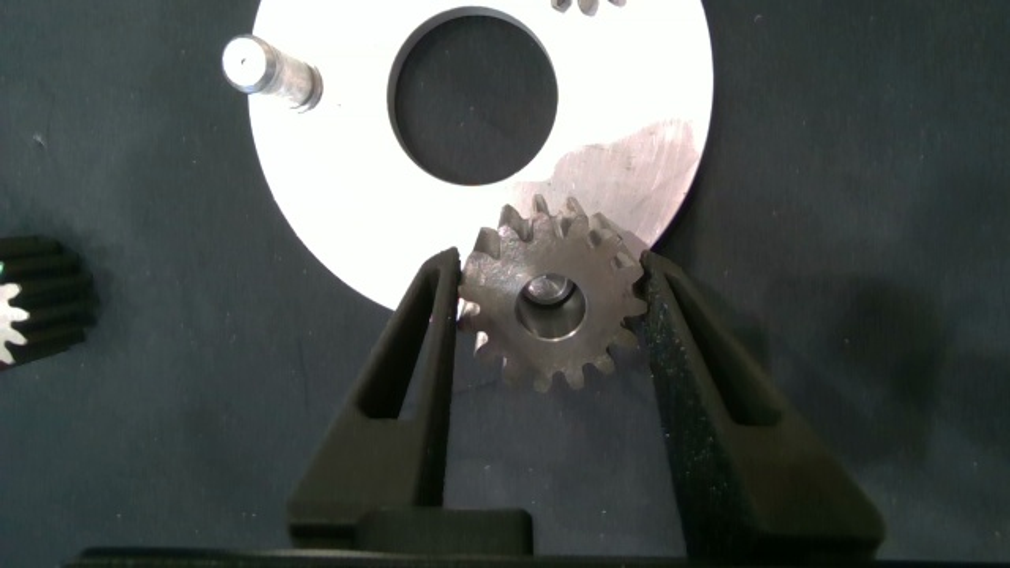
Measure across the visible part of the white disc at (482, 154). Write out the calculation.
Actual size ≈ 13.1 cm
Edge pixels: (259, 154), (699, 154)
Size in the image = 699 − 259 = 440 px
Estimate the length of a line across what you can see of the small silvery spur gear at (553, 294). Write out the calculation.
Actual size ≈ 3.6 cm
Edge pixels: (553, 215), (553, 377)
Size in the image = 377 − 215 = 162 px
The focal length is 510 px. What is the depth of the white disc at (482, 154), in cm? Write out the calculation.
Distance from the camera = focal length × actual size ÷ size in the image = 510 × 13.1 ÷ 440 = 15.2 cm
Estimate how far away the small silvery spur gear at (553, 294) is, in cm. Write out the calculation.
Distance from the camera = focal length × actual size ÷ size in the image = 510 × 3.6 ÷ 162 = 11.3 cm
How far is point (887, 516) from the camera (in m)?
0.170
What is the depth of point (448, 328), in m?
0.095
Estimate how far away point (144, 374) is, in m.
0.181
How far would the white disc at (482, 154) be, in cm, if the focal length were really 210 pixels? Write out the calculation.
Distance from the camera = focal length × actual size ÷ size in the image = 210 × 13.1 ÷ 440 = 6.3 cm
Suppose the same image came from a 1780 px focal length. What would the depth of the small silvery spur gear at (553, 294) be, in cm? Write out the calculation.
Distance from the camera = focal length × actual size ÷ size in the image = 1780 × 3.6 ÷ 162 = 39.6 cm
